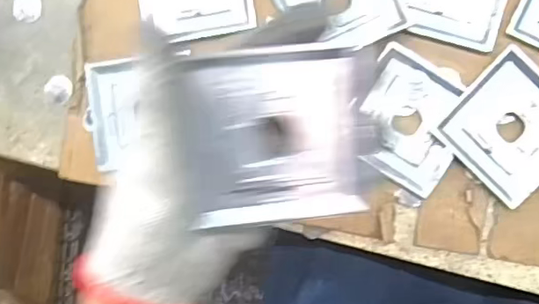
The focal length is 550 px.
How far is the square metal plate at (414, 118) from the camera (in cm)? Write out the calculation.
Edges: (443, 68), (387, 179)
True size ≈ 9.9 cm
Apparent size = sqrt((443 - 387)^2 + (179 - 68)^2) = 124 px
Depth = focal length * true size / apparent size = 550 * 9.9 / 124 = 43.9 cm
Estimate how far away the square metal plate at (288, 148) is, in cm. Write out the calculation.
Edges: (184, 134), (377, 135)
True size ≈ 9.9 cm
Apparent size = sqrt((377 - 184)^2 + (135 - 134)^2) = 193 px
Depth = focal length * true size / apparent size = 550 * 9.9 / 193 = 28.2 cm
